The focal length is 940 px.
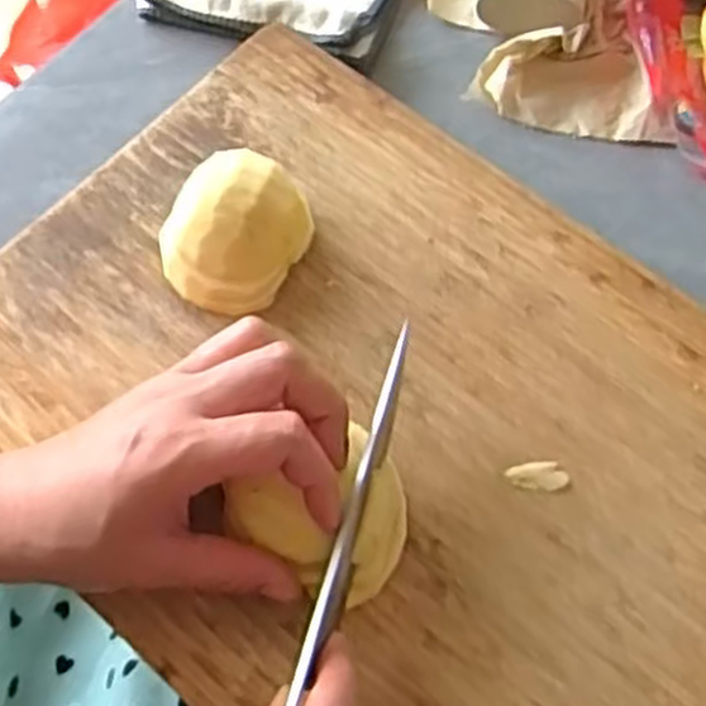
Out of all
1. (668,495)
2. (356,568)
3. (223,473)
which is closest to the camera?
(223,473)

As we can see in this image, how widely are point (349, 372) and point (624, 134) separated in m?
0.215

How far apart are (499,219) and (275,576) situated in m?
0.204

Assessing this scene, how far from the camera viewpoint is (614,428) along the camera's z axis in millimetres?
428

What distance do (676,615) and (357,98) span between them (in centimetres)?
28.5

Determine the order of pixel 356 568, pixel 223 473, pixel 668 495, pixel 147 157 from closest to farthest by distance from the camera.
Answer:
pixel 223 473, pixel 356 568, pixel 668 495, pixel 147 157

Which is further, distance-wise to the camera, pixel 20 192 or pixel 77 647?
pixel 77 647

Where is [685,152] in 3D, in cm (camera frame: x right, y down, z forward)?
(18.3, -11.1, 51.2)

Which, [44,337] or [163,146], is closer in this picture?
[44,337]

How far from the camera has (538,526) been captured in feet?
1.347

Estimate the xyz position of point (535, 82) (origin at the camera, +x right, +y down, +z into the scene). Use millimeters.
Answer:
(103, -153, 518)

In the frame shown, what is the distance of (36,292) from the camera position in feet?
1.436

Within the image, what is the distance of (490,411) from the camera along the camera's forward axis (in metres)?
0.429

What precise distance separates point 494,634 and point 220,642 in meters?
0.107

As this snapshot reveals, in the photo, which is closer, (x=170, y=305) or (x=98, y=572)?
(x=98, y=572)

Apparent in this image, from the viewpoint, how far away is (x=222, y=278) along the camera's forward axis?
1.392ft

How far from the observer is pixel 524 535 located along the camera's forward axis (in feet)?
1.342

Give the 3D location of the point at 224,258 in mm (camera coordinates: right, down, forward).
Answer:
(-58, -43, 421)

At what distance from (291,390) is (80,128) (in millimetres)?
228

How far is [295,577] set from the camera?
374 mm

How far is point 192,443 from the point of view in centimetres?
34.0

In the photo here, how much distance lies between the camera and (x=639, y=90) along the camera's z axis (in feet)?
1.701

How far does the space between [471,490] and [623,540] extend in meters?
0.065
